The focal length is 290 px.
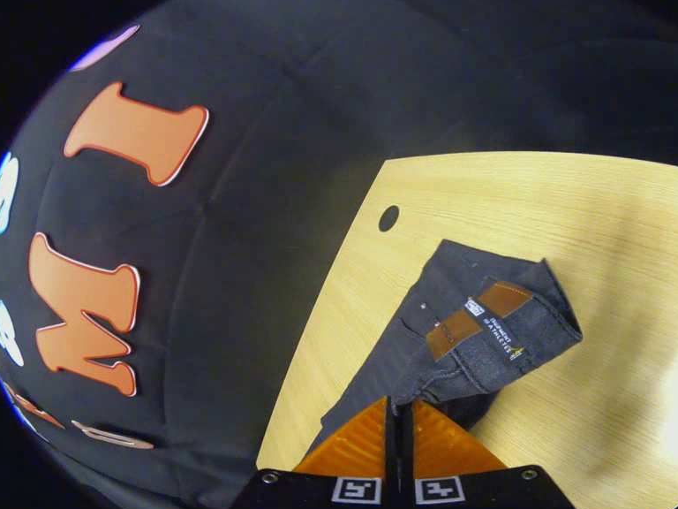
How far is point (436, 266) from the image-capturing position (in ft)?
1.197

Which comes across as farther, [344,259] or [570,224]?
[344,259]

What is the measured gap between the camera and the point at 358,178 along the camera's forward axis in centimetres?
61.3

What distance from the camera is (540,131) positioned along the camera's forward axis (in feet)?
1.645

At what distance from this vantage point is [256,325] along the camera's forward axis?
1.902ft

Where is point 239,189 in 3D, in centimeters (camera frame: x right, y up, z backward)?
(-18.6, 13.7, -49.0)

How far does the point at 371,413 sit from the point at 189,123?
1.755ft

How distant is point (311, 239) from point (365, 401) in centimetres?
37.3

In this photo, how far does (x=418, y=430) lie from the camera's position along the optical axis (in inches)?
3.55

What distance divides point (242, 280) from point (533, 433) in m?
0.538

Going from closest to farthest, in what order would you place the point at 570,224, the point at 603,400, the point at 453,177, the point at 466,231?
the point at 603,400 → the point at 570,224 → the point at 466,231 → the point at 453,177

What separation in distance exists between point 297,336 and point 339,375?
19.8 cm

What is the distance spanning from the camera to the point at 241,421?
625 mm

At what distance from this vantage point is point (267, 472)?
60 mm

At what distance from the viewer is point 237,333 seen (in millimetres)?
560

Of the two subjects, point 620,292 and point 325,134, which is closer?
point 620,292

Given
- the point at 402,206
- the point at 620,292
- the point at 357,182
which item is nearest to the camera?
the point at 620,292

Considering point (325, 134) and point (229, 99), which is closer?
point (229, 99)

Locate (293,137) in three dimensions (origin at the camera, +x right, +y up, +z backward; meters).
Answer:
(-0.097, 0.258, -0.506)

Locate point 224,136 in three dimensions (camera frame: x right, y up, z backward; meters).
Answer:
(-0.216, 0.242, -0.443)

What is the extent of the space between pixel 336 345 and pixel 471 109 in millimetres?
658

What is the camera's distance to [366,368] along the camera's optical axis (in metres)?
0.411
